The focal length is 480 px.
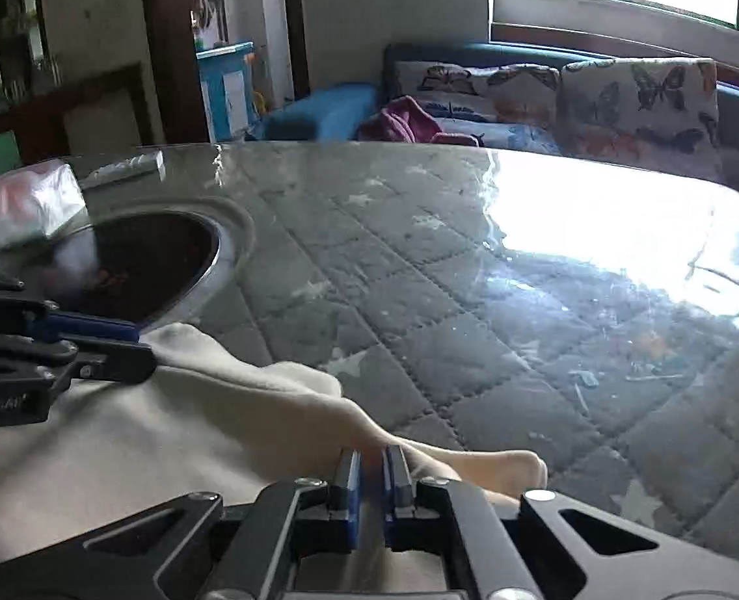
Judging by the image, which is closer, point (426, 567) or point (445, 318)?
point (426, 567)

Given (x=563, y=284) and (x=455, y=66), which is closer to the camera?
(x=563, y=284)

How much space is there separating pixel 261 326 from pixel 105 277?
170 mm

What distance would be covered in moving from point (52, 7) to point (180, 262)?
9.543 ft

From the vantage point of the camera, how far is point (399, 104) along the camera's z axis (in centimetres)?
153.1

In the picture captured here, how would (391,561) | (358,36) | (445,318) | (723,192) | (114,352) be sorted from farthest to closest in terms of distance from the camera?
(358,36) > (723,192) > (445,318) > (114,352) > (391,561)

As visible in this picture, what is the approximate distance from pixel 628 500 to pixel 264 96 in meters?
4.345

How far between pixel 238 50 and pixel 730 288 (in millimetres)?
3454

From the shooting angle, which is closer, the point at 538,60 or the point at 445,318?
the point at 445,318

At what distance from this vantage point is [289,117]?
4.270 feet

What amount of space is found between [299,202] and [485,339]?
235 mm

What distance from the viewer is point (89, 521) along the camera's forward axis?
133 millimetres

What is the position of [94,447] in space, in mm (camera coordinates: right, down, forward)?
(-113, 58, 168)

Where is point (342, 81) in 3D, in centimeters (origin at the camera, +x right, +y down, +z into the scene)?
(-11.5, -94.8, 194.0)

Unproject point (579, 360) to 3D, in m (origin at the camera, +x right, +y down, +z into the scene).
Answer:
(0.105, 0.029, 0.224)

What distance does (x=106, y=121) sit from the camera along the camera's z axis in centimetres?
226.5

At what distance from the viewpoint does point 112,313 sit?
0.295 metres

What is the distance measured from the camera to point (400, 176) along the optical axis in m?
0.456

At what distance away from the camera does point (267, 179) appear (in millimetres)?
474

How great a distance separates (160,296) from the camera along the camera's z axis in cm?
30.6

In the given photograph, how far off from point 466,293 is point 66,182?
0.433 m

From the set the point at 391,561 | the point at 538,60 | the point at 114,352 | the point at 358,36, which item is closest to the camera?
the point at 391,561

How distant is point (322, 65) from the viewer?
192.7 cm
